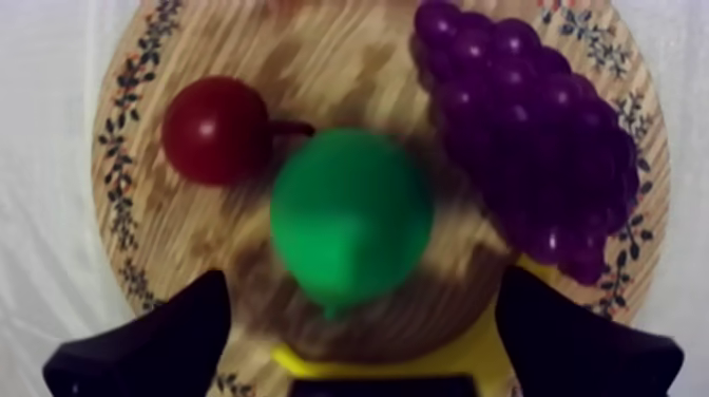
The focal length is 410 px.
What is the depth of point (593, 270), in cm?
16.2
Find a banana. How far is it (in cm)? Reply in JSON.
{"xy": [422, 358], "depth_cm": 21.2}
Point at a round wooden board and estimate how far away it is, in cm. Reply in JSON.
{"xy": [137, 211], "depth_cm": 22.3}
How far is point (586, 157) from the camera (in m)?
0.128
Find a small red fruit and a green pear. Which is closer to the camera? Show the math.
Small red fruit: pixel (216, 128), depth ≈ 15.8 cm
Green pear: pixel (351, 220), depth ≈ 13.7 cm
Compare the depths: 13.7 < 15.8
Answer: green pear
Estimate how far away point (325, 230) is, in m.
0.139
